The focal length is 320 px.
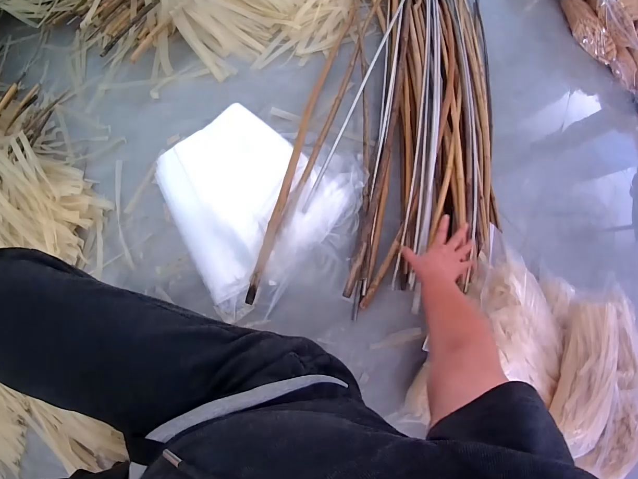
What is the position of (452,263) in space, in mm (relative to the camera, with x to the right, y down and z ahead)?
(257, 44, 575)

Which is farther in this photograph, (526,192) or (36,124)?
(526,192)

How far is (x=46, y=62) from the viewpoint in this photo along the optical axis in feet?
2.18

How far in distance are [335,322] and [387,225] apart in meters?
0.26

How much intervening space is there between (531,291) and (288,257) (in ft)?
1.67

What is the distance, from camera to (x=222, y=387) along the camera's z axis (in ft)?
0.99

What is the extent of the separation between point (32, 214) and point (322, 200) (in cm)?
71.0

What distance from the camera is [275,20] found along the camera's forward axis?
0.74 m

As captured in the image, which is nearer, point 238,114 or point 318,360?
point 318,360

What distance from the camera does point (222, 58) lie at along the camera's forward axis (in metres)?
0.73

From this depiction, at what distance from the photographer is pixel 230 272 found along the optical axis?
67.0 centimetres

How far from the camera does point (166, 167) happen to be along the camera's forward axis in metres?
0.68

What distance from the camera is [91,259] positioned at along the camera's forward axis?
636mm

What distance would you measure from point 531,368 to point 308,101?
786 millimetres

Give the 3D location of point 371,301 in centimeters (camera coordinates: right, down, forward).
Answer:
(12.1, 14.1, 71.2)

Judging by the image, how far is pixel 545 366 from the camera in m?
0.50

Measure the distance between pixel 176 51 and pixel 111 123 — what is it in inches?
10.77

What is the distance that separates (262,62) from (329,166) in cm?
35.1

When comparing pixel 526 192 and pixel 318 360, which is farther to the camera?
pixel 526 192

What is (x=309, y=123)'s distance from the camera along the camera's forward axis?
0.76m

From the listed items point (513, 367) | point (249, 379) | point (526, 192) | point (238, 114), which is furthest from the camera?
point (238, 114)

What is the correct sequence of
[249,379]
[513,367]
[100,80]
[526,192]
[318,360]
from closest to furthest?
[249,379] → [318,360] → [513,367] → [100,80] → [526,192]

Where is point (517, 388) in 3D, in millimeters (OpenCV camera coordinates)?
(127, 91, 158)
